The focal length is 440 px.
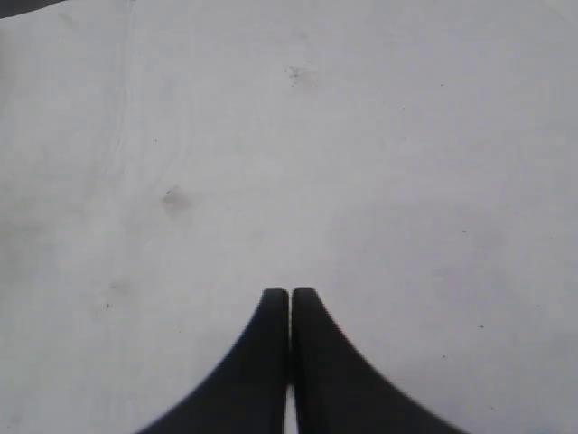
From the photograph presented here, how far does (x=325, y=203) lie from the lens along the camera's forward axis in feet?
0.877

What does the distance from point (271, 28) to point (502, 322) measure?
31.3 centimetres

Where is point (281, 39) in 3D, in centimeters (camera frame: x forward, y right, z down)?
(39.4, -0.8, -14.0)

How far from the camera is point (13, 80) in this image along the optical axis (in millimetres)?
373

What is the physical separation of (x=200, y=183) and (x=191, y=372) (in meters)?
0.120

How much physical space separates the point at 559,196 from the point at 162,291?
233 mm

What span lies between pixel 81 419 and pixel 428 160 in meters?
0.236

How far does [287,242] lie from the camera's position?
0.250 metres

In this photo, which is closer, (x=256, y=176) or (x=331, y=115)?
(x=256, y=176)

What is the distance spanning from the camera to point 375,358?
0.204m

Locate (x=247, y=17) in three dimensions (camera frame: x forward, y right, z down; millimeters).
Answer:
(422, -40, -171)

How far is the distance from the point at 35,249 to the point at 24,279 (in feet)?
0.067

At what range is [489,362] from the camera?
0.201 meters

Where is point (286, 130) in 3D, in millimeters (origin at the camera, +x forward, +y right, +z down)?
(314, -2, -47)

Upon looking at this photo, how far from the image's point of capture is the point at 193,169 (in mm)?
293

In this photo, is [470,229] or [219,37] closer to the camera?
[470,229]

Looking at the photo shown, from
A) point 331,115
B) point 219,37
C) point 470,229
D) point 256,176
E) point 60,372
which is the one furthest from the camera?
point 219,37

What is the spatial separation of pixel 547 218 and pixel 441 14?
0.775ft

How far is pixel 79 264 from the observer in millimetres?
248

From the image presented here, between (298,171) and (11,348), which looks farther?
(298,171)

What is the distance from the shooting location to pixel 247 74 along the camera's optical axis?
36.2cm

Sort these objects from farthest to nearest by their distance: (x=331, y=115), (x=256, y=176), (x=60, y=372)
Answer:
(x=331, y=115) → (x=256, y=176) → (x=60, y=372)

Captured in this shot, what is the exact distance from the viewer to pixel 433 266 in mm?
234
